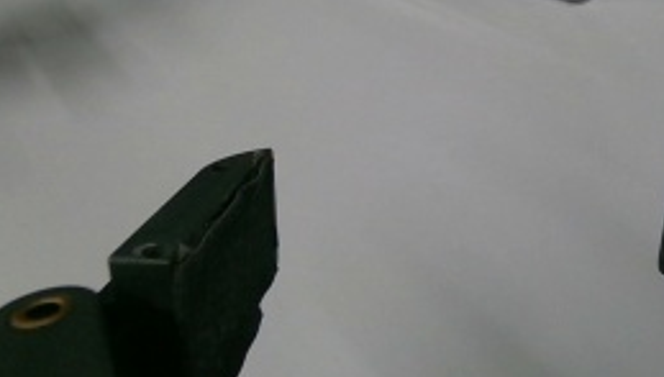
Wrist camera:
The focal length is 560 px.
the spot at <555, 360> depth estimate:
16.4 cm
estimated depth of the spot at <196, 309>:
7.3 cm
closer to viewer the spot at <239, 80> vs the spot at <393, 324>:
The spot at <393, 324>
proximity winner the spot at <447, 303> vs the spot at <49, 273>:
The spot at <447, 303>
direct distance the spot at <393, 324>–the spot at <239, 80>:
17.6 cm
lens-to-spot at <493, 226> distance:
19.9 cm
